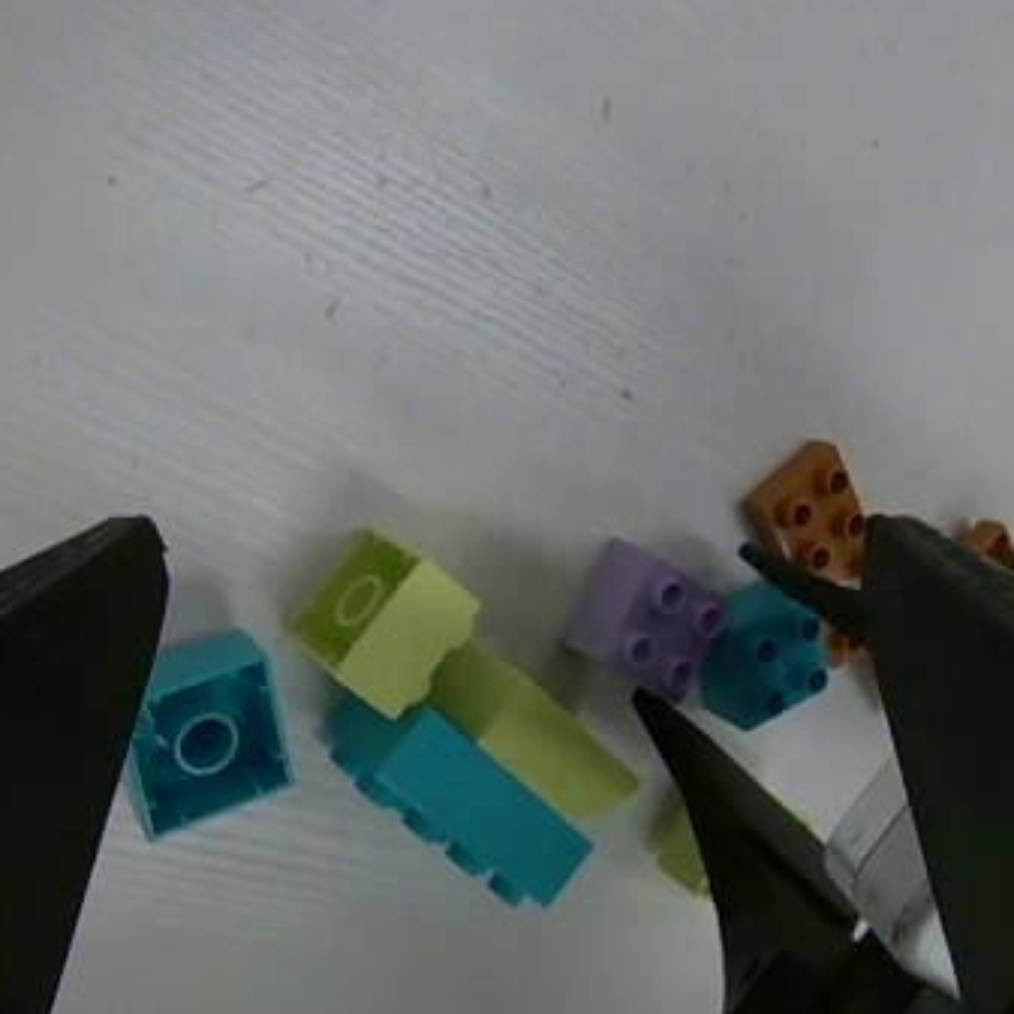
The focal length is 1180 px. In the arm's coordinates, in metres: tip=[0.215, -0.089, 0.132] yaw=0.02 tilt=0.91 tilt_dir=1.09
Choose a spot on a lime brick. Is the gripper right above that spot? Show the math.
Lime brick: pixel (485, 696)
Where the gripper would land: (220, 432)
Offset right in the image ≈ 0.051 m
Offset up in the image ≈ -0.062 m
Image right, in the arm's axes = (cos(yaw), sin(yaw)) = (cos(0.02), sin(0.02)) = (1.000, 0.020)
Image up, in the arm's axes = (-sin(yaw), cos(yaw)) = (-0.020, 1.000)
Move = offset right * image right + offset up * image up = 0.051 * (1.000, 0.020) + (-0.062) * (-0.020, 1.000) = (0.052, -0.061) m
New position = tip + move = (0.215, -0.089) + (0.052, -0.061) = (0.267, -0.150) m
Length of the move = sqrt(0.052^2 + (-0.061)^2) = 0.080 m
Lined up (within 0.02 m)? 0.080 >= 0.02, so no
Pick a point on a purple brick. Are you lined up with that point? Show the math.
Purple brick: pixel (645, 621)
Where the gripper would land: (220, 432)
Offset right in the image ≈ 0.103 m
Offset up in the image ≈ -0.055 m
Image right, in the arm's axes = (cos(yaw), sin(yaw)) = (cos(0.02), sin(0.02)) = (1.000, 0.020)
Image up, in the arm's axes = (-sin(yaw), cos(yaw)) = (-0.020, 1.000)
Move = offset right * image right + offset up * image up = 0.103 * (1.000, 0.020) + (-0.055) * (-0.020, 1.000) = (0.104, -0.053) m
New position = tip + move = (0.215, -0.089) + (0.104, -0.053) = (0.319, -0.142) m
Length of the move = sqrt(0.104^2 + (-0.053)^2) = 0.117 m
Lined up (within 0.02 m)? 0.117 >= 0.02, so no
